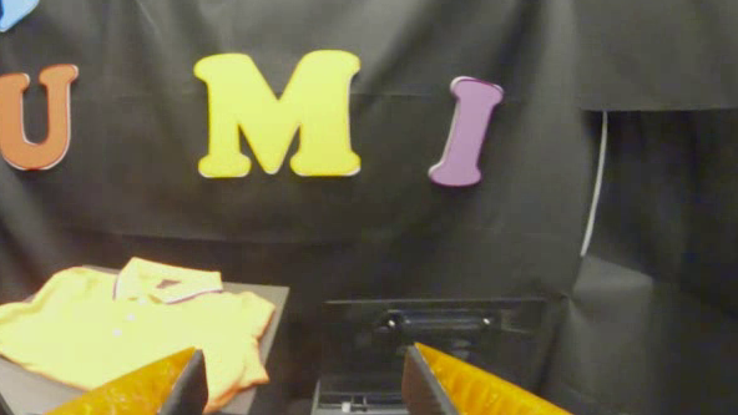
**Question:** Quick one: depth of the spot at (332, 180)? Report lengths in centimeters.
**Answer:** 89 centimeters

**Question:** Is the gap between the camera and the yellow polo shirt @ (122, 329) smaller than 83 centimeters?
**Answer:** yep

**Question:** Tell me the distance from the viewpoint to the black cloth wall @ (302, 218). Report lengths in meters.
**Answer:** 0.90 meters

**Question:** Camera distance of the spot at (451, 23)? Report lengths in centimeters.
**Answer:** 84 centimeters

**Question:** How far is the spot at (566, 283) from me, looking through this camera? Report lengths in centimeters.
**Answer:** 90 centimeters

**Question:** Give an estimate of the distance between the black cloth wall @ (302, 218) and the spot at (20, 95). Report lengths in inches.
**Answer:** 33 inches

